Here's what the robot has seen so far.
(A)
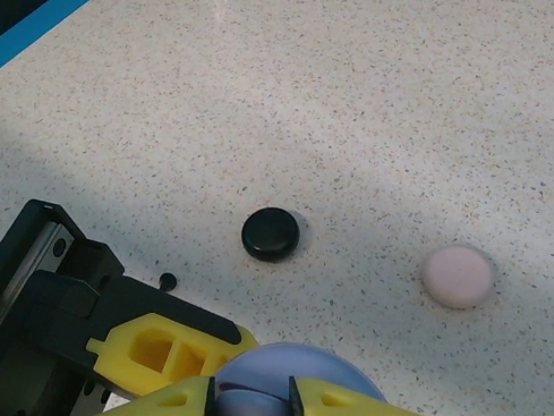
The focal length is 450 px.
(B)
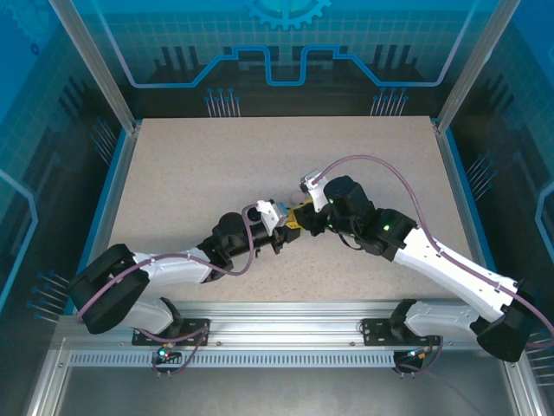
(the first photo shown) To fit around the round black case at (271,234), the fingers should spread 4.8 cm.
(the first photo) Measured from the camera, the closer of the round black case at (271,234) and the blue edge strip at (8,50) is the round black case.
